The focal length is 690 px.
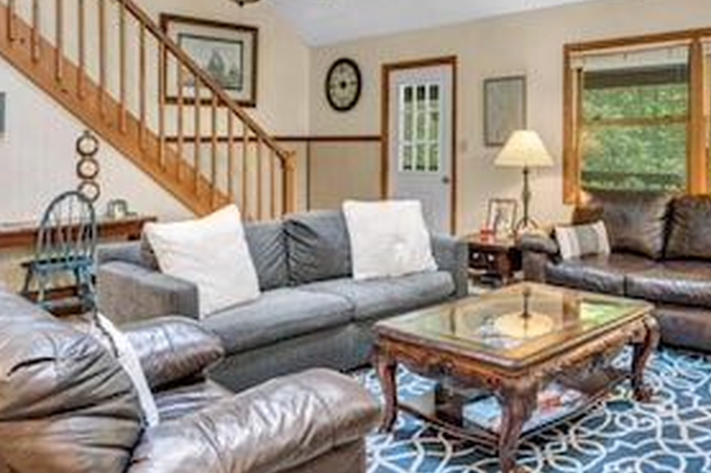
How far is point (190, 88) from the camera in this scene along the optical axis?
6718 mm

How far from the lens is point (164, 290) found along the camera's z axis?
124 inches

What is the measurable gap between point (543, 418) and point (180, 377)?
4.50 ft

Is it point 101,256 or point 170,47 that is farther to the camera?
point 170,47

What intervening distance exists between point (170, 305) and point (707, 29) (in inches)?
153

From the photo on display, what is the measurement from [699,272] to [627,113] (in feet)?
5.17

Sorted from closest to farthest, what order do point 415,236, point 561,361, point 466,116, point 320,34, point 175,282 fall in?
point 561,361 → point 175,282 → point 415,236 → point 466,116 → point 320,34

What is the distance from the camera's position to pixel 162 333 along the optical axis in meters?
2.52

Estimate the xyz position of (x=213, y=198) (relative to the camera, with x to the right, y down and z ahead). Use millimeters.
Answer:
(-1070, -330, 5601)

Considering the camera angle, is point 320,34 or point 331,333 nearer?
point 331,333

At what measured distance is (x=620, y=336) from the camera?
9.86 ft

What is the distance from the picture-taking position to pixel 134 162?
5.25m

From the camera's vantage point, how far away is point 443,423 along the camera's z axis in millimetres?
2832

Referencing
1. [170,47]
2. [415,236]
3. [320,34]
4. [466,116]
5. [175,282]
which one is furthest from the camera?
[320,34]

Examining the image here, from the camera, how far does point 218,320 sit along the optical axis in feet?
10.6

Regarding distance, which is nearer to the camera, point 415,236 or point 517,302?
point 517,302

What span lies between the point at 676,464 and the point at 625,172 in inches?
117

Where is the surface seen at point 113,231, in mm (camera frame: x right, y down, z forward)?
(-1594, -69, 4965)

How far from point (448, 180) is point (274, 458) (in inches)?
197

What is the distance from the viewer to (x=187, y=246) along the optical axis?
11.2ft

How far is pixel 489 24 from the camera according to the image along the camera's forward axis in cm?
586

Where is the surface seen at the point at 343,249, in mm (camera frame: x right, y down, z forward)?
(-41, 55, 4112)

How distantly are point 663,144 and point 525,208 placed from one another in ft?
3.96
